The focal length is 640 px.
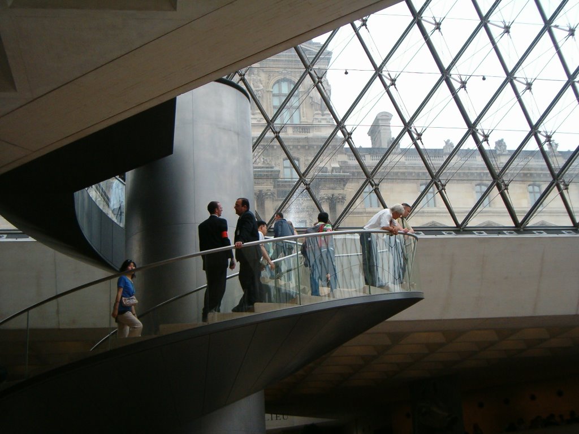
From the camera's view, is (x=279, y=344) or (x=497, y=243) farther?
(x=497, y=243)

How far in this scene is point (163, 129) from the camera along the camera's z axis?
11.8 m

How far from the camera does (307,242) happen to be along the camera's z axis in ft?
34.9

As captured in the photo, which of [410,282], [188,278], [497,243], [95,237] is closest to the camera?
[188,278]

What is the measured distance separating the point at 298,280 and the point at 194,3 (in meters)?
5.28

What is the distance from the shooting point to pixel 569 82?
23.6 meters

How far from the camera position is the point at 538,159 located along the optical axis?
75.5 ft

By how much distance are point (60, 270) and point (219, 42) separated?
11387mm

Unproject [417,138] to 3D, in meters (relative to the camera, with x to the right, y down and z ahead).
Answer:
(4.45, -2.72, 22.31)

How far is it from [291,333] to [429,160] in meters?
13.7

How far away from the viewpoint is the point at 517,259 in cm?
1919

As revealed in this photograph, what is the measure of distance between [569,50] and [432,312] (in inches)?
470

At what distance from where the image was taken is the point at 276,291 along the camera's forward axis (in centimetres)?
992

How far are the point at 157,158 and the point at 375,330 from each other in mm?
9074

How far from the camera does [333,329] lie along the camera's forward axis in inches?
422

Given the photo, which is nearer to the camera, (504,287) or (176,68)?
(176,68)

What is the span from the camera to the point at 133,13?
20.1 ft

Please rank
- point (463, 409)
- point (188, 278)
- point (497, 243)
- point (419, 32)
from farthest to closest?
1. point (463, 409)
2. point (419, 32)
3. point (497, 243)
4. point (188, 278)

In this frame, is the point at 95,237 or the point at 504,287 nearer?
the point at 95,237

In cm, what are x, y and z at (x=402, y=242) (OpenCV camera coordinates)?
(208, 47, 1176)

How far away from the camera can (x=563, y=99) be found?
23.5 metres

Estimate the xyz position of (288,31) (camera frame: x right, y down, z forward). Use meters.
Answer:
(-0.01, -1.88, 6.50)

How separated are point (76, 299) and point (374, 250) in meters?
5.05
